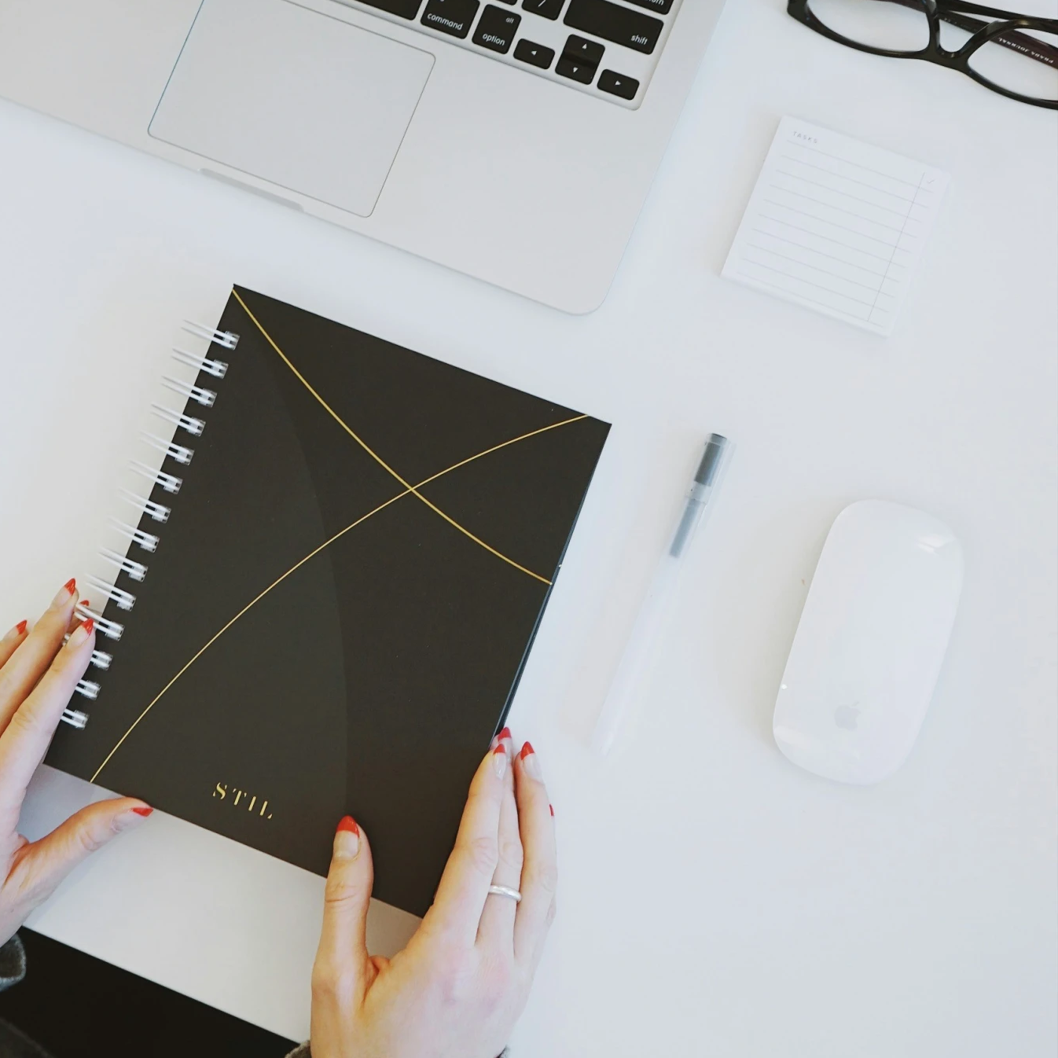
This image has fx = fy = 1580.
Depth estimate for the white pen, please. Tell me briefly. Roughly 66.1 cm.
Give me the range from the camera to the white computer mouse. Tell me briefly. 64.4 cm or so.
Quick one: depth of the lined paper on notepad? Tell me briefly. 67.6 cm or so.
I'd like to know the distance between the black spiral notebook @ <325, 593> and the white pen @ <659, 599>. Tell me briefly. ~14.0 cm
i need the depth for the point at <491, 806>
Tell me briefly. That's 62.8 cm.
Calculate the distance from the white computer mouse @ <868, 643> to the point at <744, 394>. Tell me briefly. Around 11.5 cm, point to point.
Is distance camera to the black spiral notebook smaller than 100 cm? Yes
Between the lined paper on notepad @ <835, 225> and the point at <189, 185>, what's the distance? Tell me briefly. ~28.1 cm
